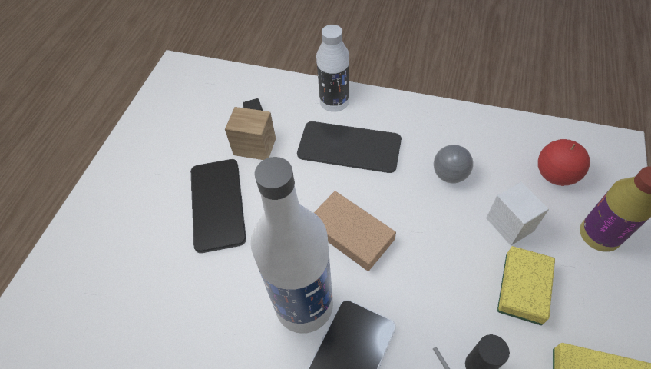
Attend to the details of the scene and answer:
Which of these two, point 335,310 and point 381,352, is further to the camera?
point 335,310

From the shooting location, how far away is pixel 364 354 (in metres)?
0.580

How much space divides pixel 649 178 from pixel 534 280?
17.6 cm

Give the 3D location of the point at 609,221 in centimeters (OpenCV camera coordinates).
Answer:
(35.6, 4.6, 60.1)

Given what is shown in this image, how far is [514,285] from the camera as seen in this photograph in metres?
0.601

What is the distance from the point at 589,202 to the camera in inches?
27.23

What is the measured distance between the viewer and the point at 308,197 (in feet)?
2.350

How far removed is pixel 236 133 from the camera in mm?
714

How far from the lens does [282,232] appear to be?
42.2cm

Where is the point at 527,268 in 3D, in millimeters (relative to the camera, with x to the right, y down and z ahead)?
(259, 107, 612)

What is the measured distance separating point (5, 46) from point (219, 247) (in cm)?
183.0

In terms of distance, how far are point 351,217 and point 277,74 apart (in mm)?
339

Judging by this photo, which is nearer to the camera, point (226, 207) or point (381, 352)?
point (381, 352)

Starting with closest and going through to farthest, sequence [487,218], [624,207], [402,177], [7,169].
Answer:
[624,207]
[487,218]
[402,177]
[7,169]

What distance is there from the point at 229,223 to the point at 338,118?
257 millimetres

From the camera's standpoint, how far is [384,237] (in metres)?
0.646

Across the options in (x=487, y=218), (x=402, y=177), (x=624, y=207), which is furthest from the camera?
(x=402, y=177)

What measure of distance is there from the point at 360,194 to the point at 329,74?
0.192 metres

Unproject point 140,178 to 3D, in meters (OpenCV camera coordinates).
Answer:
(-0.289, -0.009, 0.749)

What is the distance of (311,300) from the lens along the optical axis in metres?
0.517

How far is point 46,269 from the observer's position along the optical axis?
0.670 m

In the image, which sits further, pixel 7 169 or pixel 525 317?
pixel 7 169

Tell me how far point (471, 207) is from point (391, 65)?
119.0 cm
